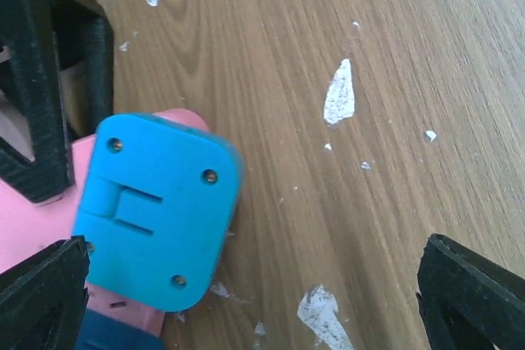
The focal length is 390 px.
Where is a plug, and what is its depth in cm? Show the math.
Position in the image: (156, 212)
Edges: (126, 297), (180, 123)
Span in pixels = √((180 − 126)² + (297 − 123)²) = 182 px
Real span ≈ 6.6 cm
Distance from the camera = focal length × real span / span in pixels = 390 × 6.6 / 182 = 14.1 cm
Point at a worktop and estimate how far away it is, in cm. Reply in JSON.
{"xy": [410, 28], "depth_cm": 16.4}
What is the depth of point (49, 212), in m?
0.160
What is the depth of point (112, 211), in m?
0.141
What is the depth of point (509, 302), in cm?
6.3
